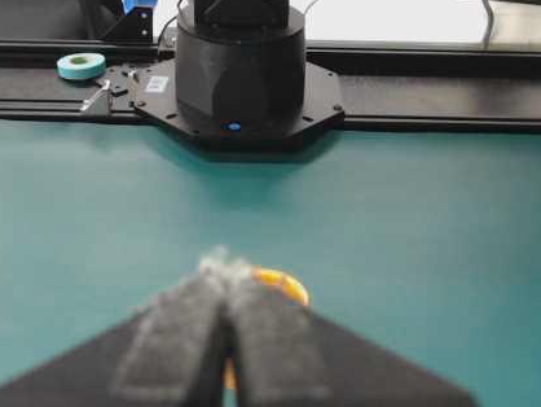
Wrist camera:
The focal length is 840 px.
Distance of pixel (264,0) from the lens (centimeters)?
56.9 cm or so.

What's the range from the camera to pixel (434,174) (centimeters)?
Roughly 63.9 cm.

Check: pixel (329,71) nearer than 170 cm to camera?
Yes.

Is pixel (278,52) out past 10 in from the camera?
Yes.

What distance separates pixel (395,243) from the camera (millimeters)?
It's about 547 mm away.

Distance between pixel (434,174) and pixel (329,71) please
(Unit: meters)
Just about 0.153 m.

